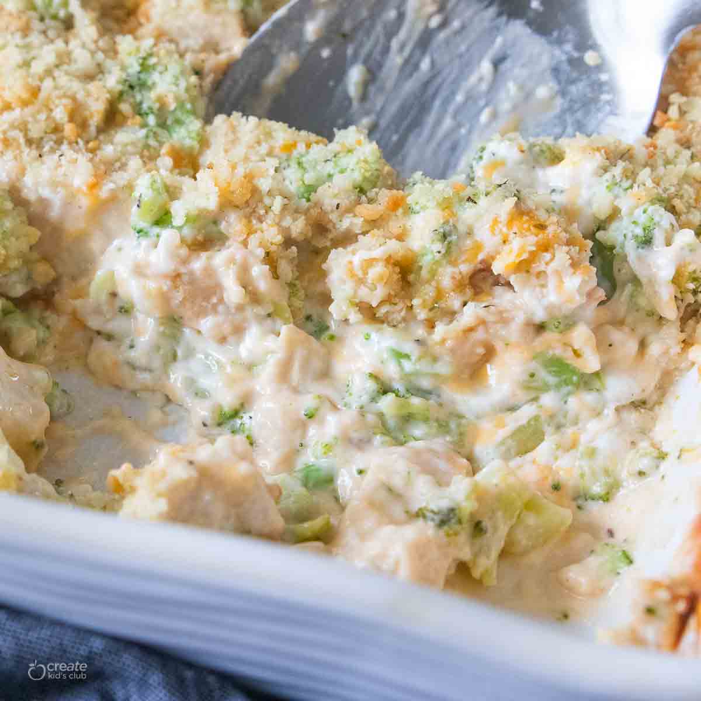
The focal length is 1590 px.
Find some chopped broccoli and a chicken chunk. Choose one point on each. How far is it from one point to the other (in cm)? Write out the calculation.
Chopped broccoli: pixel (153, 94), depth ≈ 34.7 cm
Chicken chunk: pixel (202, 489), depth ≈ 26.9 cm
Offset in the image plane ≈ 8.2 cm
Depth offset = 34.7 − 26.9 = 7.8 cm
Distance = √(offset in the image plane² + depth offset²) = √(8.2² + 7.8²) = 11.3 cm
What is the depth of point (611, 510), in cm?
30.0
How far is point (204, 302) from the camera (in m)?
0.32
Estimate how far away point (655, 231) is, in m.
0.31
